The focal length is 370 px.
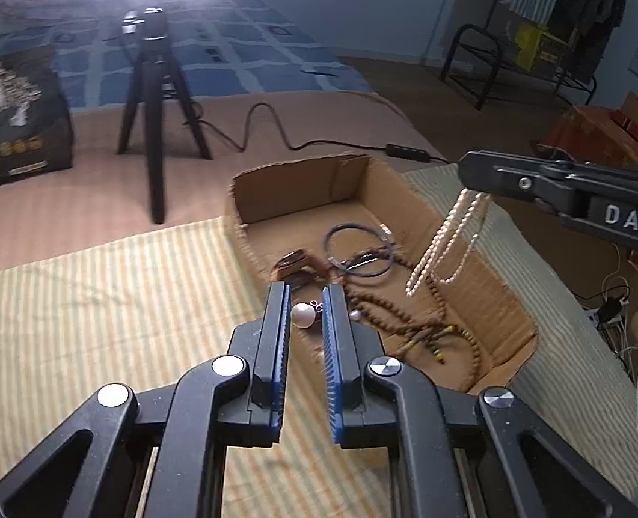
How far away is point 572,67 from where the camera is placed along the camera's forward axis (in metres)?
1.81

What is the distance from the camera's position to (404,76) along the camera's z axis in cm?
172.9

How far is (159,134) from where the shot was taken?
311mm

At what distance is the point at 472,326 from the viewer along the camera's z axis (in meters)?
0.33

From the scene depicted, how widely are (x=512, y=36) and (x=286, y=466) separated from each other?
232.8 centimetres

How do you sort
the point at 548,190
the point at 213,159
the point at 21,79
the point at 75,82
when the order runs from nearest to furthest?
the point at 548,190 < the point at 21,79 < the point at 213,159 < the point at 75,82

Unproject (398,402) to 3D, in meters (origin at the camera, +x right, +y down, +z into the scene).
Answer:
(0.016, 0.029, 0.069)

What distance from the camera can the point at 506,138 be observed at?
1.51 meters

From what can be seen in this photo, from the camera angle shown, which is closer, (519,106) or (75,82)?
(75,82)

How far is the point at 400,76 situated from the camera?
170.1 centimetres

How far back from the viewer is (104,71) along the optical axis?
544 millimetres

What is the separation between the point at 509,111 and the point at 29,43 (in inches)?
86.96

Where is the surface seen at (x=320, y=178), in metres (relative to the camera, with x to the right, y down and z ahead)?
(0.001, -0.082, 0.372)

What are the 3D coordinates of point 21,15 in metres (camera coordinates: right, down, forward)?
(-0.806, -0.612, 0.584)

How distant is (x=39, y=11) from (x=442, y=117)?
1.57 meters

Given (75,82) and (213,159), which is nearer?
(213,159)

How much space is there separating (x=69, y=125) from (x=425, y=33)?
206.1 centimetres

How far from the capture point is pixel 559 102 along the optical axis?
7.741 feet

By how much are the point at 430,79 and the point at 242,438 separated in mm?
2094

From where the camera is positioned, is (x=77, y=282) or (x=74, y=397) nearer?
(x=74, y=397)

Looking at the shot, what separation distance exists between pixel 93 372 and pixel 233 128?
362mm

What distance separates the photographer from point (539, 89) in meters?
2.36

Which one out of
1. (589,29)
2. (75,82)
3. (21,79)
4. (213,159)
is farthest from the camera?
(589,29)
